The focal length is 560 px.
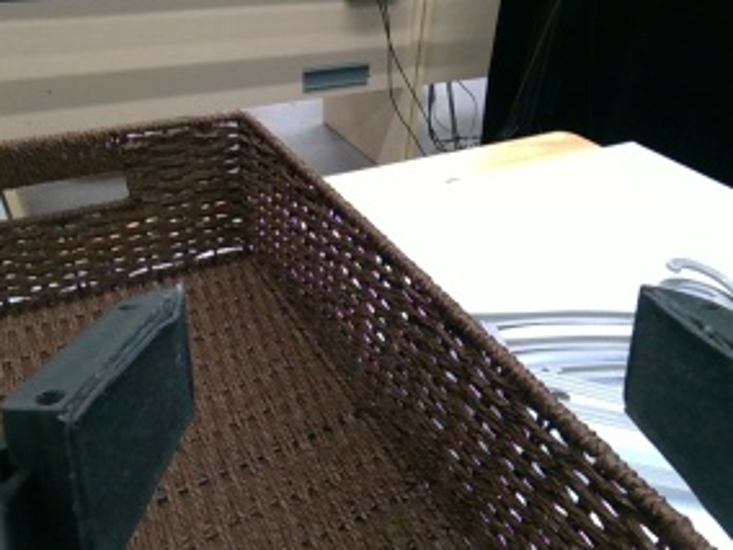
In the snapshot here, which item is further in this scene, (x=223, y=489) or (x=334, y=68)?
(x=334, y=68)

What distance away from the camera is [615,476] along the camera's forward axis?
0.17 meters

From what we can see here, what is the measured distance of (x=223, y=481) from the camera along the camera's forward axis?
11.01 inches

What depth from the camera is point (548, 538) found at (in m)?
0.20

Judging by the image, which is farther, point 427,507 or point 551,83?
point 551,83

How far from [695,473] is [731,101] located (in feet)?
4.33

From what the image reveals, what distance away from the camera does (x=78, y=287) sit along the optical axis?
38.2 cm

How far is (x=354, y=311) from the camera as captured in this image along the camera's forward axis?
0.30 meters

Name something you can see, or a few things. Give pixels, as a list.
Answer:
- hangers [579, 349]

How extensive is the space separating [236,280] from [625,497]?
30.6 centimetres

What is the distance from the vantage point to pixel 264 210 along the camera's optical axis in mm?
383

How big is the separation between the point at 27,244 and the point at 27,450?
1.125ft

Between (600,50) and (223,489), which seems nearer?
(223,489)

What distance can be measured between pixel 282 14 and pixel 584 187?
108.1cm

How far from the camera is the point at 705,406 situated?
81mm

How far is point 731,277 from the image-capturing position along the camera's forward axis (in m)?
0.47

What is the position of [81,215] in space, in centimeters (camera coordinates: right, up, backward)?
(-18.7, 3.9, -36.2)

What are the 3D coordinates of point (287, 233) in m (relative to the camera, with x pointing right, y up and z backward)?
(-0.051, 0.026, -0.358)
